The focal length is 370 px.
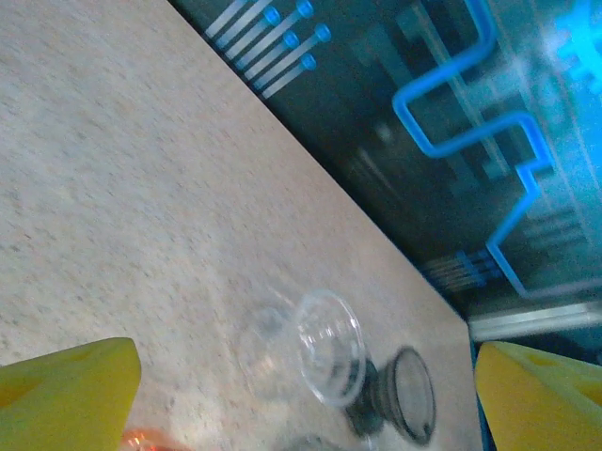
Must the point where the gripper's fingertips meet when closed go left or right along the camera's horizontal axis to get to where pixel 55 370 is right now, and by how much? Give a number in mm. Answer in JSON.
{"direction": "left", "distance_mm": 50}

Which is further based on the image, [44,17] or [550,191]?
[550,191]

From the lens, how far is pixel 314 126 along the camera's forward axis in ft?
1.915

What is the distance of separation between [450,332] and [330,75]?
2.002 feet

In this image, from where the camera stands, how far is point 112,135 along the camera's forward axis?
33.1 centimetres

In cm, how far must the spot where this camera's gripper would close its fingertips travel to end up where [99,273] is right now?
24.6

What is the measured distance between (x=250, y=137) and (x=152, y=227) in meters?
0.207

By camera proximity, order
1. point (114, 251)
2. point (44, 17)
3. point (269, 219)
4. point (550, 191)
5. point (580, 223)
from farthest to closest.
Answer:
point (580, 223) > point (550, 191) > point (269, 219) > point (44, 17) > point (114, 251)

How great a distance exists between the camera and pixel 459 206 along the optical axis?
2.163ft

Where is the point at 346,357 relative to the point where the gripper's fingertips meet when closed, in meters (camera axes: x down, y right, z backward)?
(0.113, 0.049, -0.312)

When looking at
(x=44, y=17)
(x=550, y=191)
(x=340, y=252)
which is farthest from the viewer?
(x=550, y=191)

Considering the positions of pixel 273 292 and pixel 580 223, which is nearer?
pixel 273 292

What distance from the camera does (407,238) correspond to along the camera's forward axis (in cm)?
75.0

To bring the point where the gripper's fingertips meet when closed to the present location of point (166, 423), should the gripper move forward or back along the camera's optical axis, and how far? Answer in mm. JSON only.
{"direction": "forward", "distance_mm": 190}

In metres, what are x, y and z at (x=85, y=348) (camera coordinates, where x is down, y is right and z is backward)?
(0.028, -0.050, -0.084)

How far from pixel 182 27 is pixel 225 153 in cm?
17.3

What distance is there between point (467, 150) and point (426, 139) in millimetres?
68

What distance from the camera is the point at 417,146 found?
0.580 meters

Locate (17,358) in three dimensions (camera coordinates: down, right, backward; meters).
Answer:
(0.084, -0.178, -0.228)

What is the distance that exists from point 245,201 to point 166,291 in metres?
0.156

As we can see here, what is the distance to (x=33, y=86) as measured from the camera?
291 millimetres

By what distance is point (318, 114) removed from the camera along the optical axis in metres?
0.564

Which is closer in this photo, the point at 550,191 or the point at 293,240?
the point at 293,240

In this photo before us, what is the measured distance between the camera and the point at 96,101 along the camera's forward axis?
330 mm

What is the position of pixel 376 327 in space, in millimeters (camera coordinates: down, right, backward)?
(161, 119, -572)

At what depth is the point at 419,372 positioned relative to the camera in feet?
1.531

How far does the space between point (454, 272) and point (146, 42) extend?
725 millimetres
